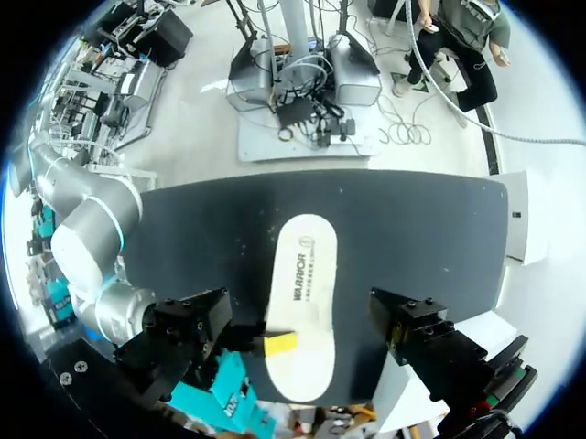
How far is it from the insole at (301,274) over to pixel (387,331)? Straight line: 13.2 centimeters.
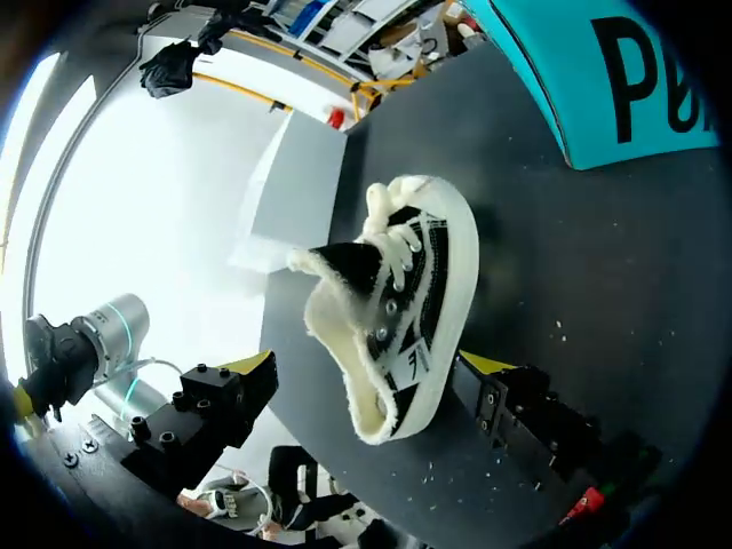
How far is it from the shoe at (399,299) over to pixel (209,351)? Straight line: 151.4 centimeters.
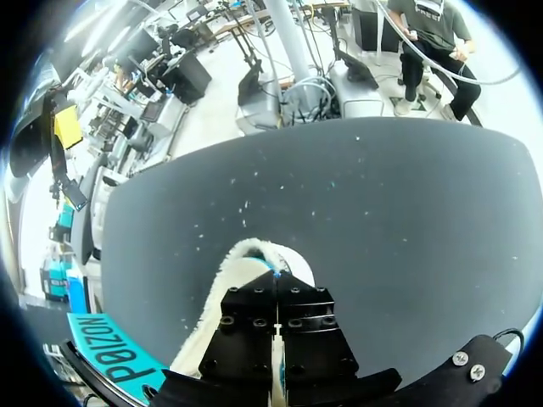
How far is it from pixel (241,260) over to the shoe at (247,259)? Straight line: 0.6 centimeters.
